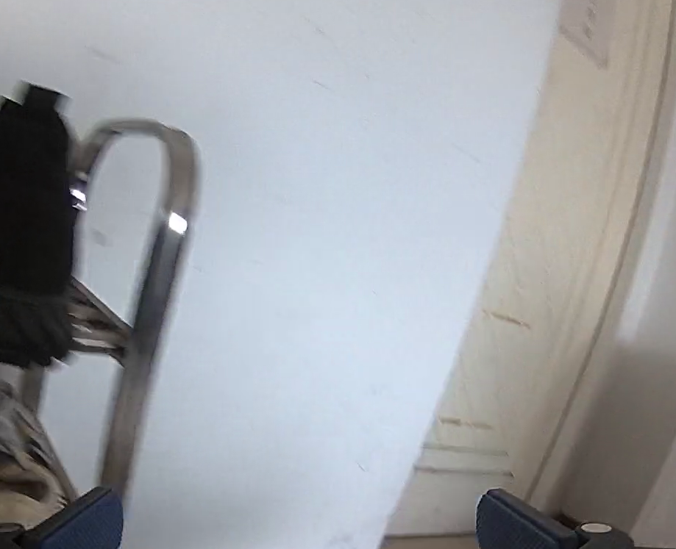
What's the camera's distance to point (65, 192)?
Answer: 8.8 inches, roughly.
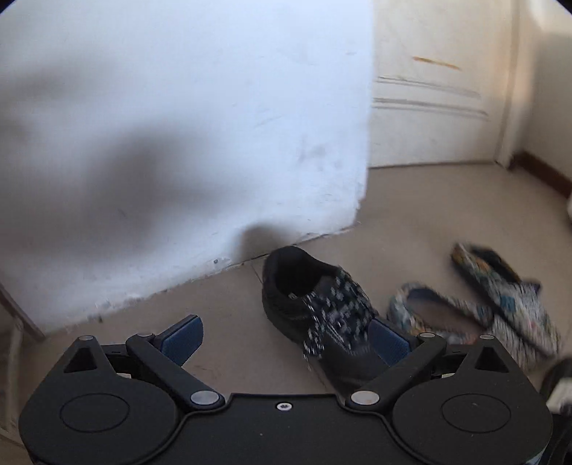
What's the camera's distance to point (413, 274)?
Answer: 16.2 inches, roughly.
